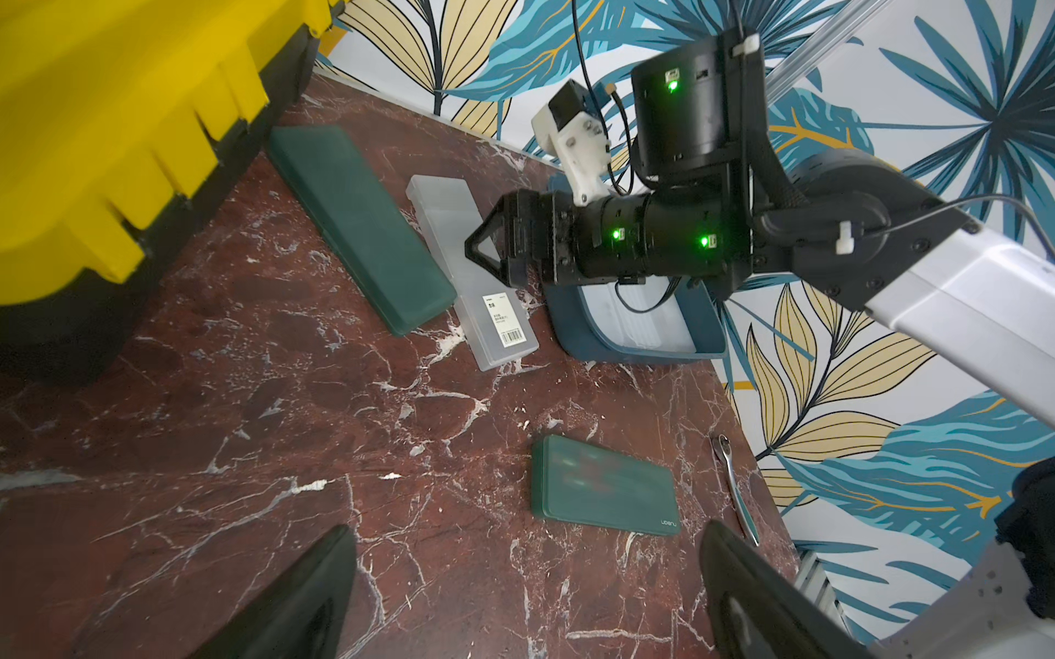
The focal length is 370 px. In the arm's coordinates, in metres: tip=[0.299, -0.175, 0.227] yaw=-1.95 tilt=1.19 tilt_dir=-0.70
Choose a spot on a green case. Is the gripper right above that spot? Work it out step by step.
Green case: pixel (320, 163)
Spot straight below the gripper: (317, 574)
Gap right in the picture ~ -0.091 m
Gap up in the picture ~ 0.285 m
Picture right, in the arm's axes = (cos(yaw), sin(yaw)) = (cos(-1.95), sin(-1.95)) = (-0.370, -0.929)
Picture up, in the arm's axes = (-sin(yaw), cos(yaw)) = (0.929, -0.370)
Move = gap right * picture right + gap up * picture up = -0.091 * (-0.370, -0.929) + 0.285 * (0.929, -0.370) = (0.298, -0.021) m
Target = tip + move = (0.299, -0.175) + (0.298, -0.021) = (0.597, -0.196) m
Distance to move = sqrt(0.298**2 + (-0.021)**2) = 0.299 m
Lined up (within 0.02 m)? 0.299 >= 0.02, so no
